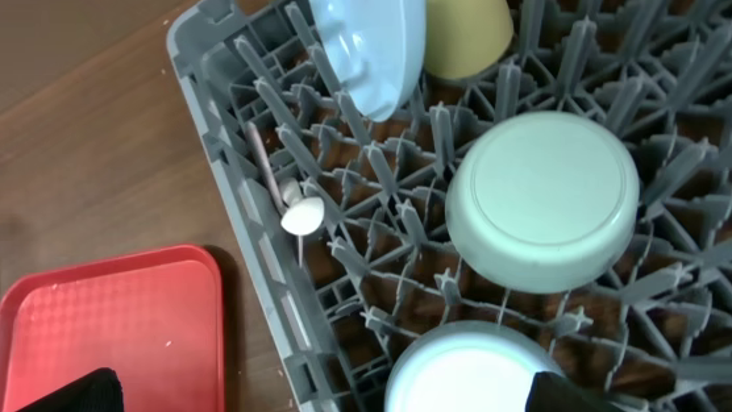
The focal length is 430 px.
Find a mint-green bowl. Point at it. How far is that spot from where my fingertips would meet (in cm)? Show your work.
Where the fingertips would meet: at (324, 391), depth ≈ 9.5 cm
Mint-green bowl: at (547, 196), depth ≈ 24.8 cm
Forward = object depth − fingertip depth = 24.8 − 9.5 = 15.3 cm
Right of the fingertips ≈ 13.0 cm
Down from the fingertips ≈ -5.7 cm
Distance = √(forward² + right² + down²) = √(15.3² + 13.0² + (-5.7)²) = 20.9 cm
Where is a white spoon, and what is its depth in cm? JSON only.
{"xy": [299, 213], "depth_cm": 28.7}
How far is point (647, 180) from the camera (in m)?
0.312
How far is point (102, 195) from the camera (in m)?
0.507
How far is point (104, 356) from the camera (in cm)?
43.7
